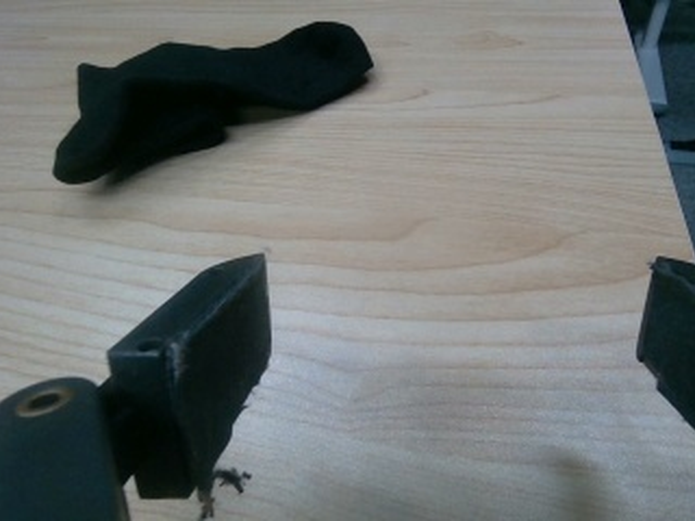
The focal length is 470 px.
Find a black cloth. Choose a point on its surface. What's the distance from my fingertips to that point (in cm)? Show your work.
Where the fingertips would meet: pixel (444, 296), depth ≈ 11.2 cm
Black cloth: pixel (159, 103), depth ≈ 21.3 cm
Ahead = object depth - fingertip depth = 21.3 - 11.2 = 10.1 cm
Right of the fingertips ≈ -12.1 cm
Down from the fingertips ≈ -8.0 cm
Straight-line distance = sqrt(ahead^2 + right^2 + down^2) = sqrt(10.1^2 + (-12.1)^2 + (-8.0)^2) = 17.7 cm
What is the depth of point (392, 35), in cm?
29.4
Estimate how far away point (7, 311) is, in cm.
16.1
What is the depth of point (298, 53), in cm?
25.4
